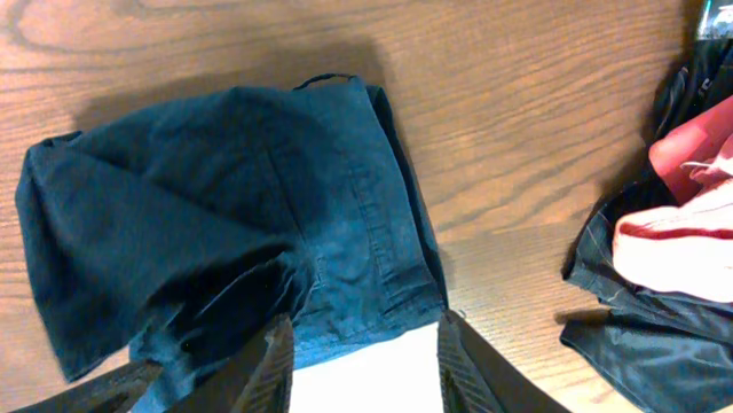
[request] After turning this image 90 degrees to the right, is the navy cloth at [222, 212] in the top or bottom half?
[reply] Top
[request] Would the part of the dark cloth at [657, 349] survive a crop that discards the right half of the image?
[reply] No
